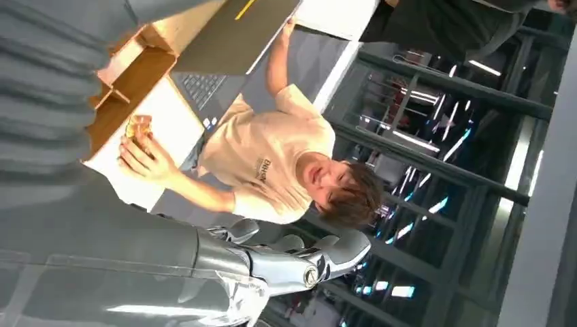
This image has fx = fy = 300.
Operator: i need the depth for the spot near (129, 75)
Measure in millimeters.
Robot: 427mm.
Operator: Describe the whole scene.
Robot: The view is turned on its side and shows a person in a light T-shirt near a table, holding a small object in one hand. Grey robot parts fill the near side of the view, and a brown wooden item with compartments is on the table. Behind the person are large dark windows with bright reflections of lights.
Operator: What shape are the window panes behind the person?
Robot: Rectangular
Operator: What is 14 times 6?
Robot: 84
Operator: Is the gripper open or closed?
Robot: I can't tell for certain, because the gripper's fingers aren't clearly shown from this angle.
